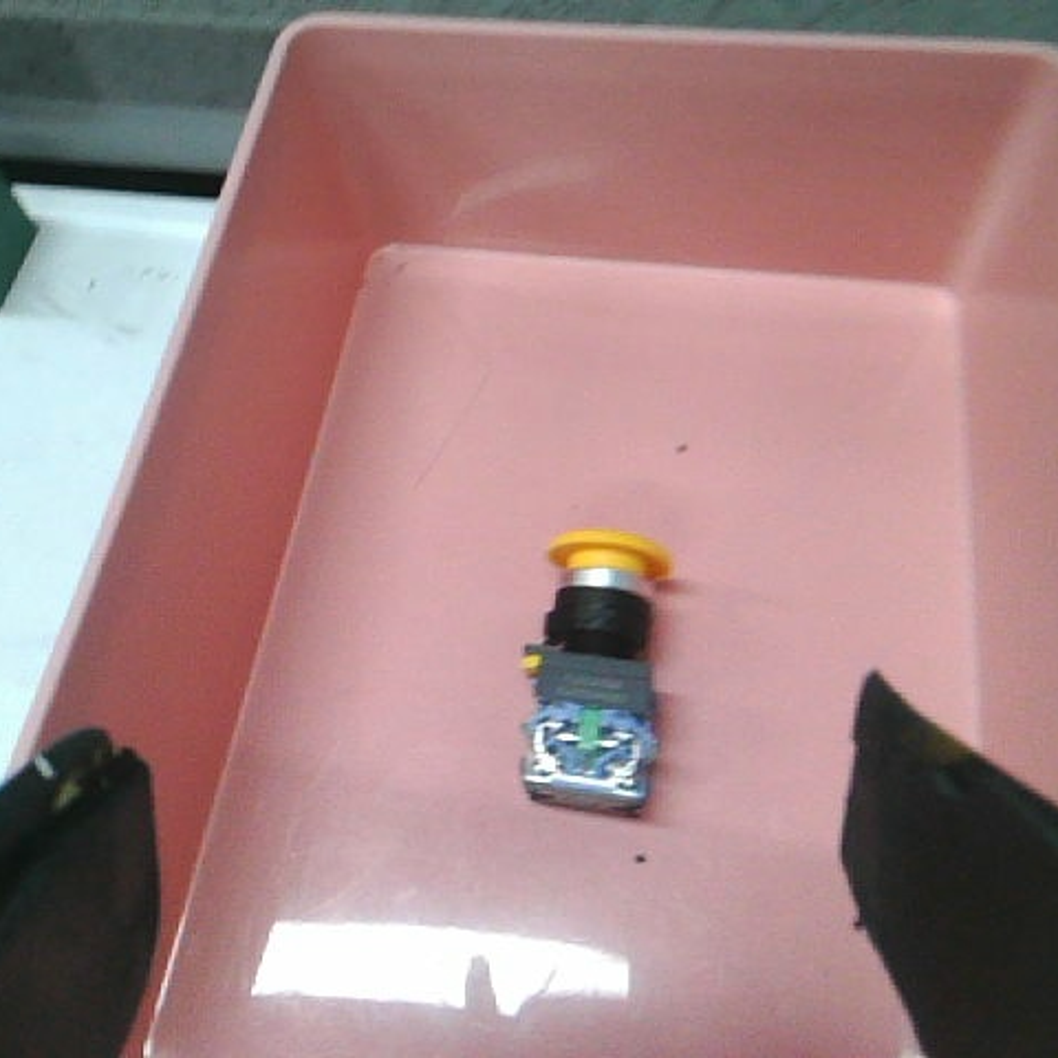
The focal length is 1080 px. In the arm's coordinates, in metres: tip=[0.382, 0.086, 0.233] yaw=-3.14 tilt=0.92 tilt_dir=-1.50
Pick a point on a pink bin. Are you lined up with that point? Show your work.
Pink bin: pixel (214, 510)
Where the gripper would land, going straight down: (574, 1028)
Offset right in the picture ≈ -0.092 m
Offset up in the picture ≈ 0.128 m
Picture right, in the arm's axes = (cos(yaw), sin(yaw)) = (cos(-3.14), sin(-3.14)) = (-1.000, -0.002)
Picture up, in the arm's axes = (-sin(yaw), cos(yaw)) = (0.002, -1.000)
Move = offset right × picture right + offset up × picture up = -0.092 × (-1.000, -0.002) + 0.128 × (0.002, -1.000) = (0.092, -0.128) m
Target = tip + move = (0.382, 0.086) + (0.092, -0.128) = (0.474, -0.042) m
Length of the move = √(0.092² + (-0.128)²) = 0.158 m
Lined up (within 0.02 m)? 0.158 ≥ 0.02, so no
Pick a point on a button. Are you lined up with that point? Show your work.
Button: pixel (598, 660)
Where the gripper would land, going straight down: (574, 1028)
Offset right in the picture ≈ 0.014 m
Offset up in the picture ≈ 0.089 m
Picture right, in the arm's axes = (cos(yaw), sin(yaw)) = (cos(-3.14), sin(-3.14)) = (-1.000, -0.002)
Picture up, in the arm's axes = (-sin(yaw), cos(yaw)) = (0.002, -1.000)
Move = offset right × picture right + offset up × picture up = 0.014 × (-1.000, -0.002) + 0.089 × (0.002, -1.000) = (-0.014, -0.089) m
Target = tip + move = (0.382, 0.086) + (-0.014, -0.089) = (0.368, -0.003) m
Length of the move = √((-0.014)² + (-0.089)²) = 0.090 m
Lined up (within 0.02 m)? 0.090 ≥ 0.02, so no
